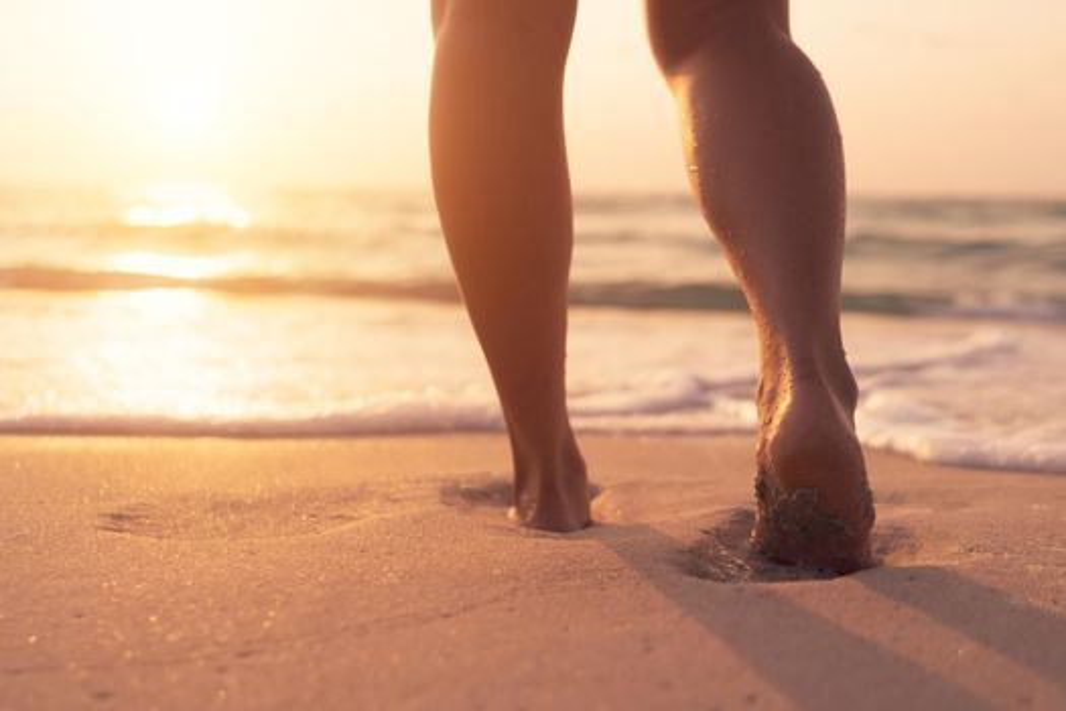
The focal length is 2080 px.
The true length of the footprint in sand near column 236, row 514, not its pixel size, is 0.25 meters.
